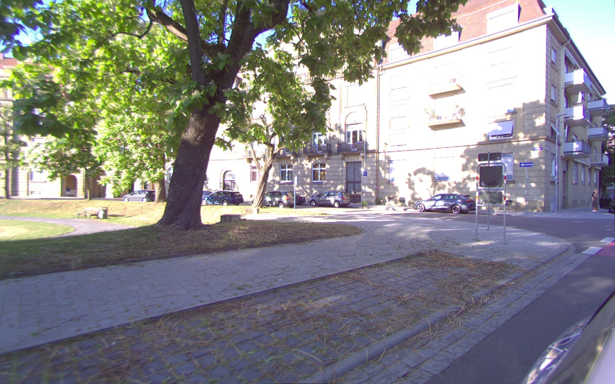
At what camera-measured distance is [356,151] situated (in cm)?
3414

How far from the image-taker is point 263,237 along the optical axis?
8.03 meters

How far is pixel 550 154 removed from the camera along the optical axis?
23981 mm

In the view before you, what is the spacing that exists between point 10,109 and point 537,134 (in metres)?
29.4

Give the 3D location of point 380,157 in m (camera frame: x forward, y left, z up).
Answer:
(33.06, -8.03, 3.04)

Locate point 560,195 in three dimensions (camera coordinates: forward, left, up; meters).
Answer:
(26.30, -21.29, -0.59)

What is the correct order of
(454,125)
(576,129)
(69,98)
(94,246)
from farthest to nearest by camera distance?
(576,129)
(454,125)
(69,98)
(94,246)

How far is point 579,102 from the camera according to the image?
103ft

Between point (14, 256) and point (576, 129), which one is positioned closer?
point (14, 256)

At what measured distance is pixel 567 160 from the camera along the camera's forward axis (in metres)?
28.2

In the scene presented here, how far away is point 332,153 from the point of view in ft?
119

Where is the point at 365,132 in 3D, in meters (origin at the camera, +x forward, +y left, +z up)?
(31.19, -6.07, 5.26)

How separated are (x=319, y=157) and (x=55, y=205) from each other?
25699 mm

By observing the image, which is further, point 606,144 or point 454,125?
point 606,144

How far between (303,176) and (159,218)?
30657mm

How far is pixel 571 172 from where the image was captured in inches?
1139

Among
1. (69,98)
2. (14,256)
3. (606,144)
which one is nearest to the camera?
(14,256)

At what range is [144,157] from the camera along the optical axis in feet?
82.1

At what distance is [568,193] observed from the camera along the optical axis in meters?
29.0

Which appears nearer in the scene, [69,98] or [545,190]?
[69,98]

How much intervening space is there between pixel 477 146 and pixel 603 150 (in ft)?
88.1

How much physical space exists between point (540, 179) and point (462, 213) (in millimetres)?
8706

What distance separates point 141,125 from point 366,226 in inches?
381
